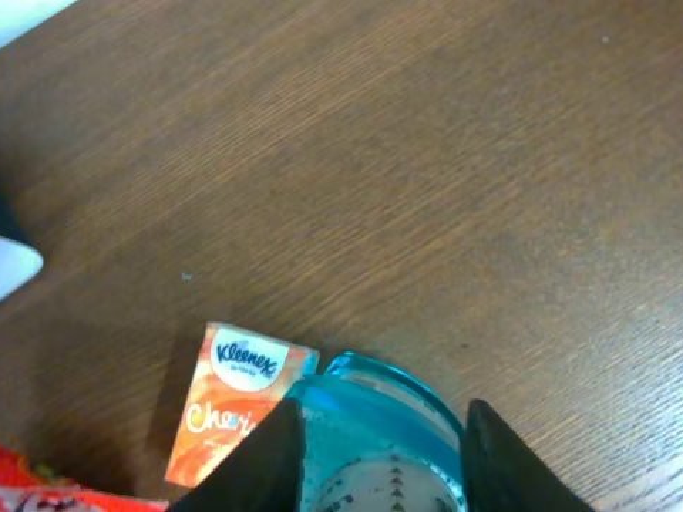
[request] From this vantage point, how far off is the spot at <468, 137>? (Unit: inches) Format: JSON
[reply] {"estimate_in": 9.7}
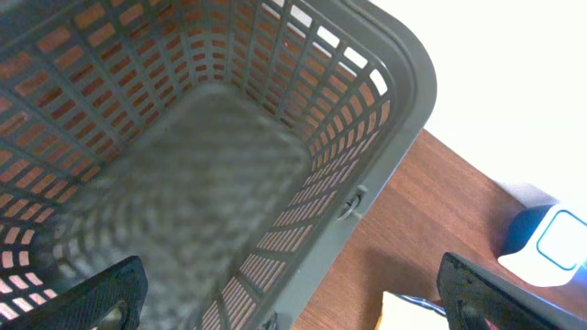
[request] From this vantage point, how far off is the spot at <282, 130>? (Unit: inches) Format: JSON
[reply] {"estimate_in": 19.4}
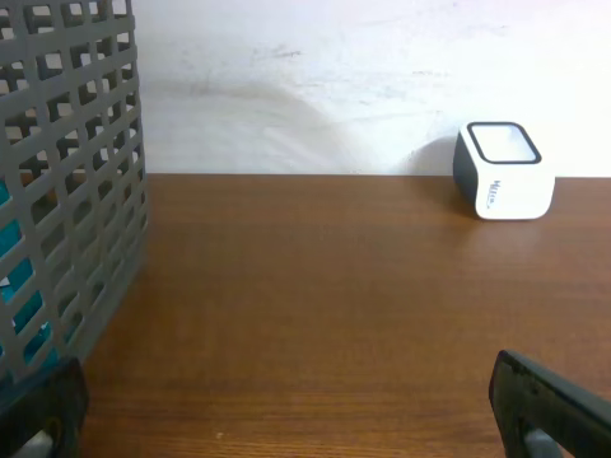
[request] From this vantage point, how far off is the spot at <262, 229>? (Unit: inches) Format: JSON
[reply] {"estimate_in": 19.4}
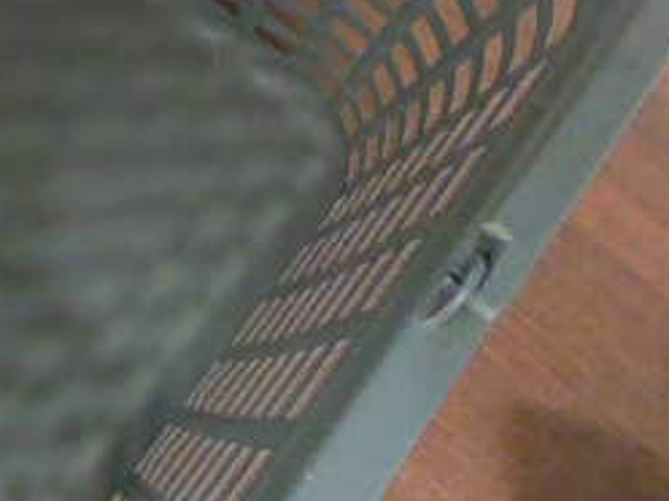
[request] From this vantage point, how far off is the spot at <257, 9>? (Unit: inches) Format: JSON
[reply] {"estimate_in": 18.0}
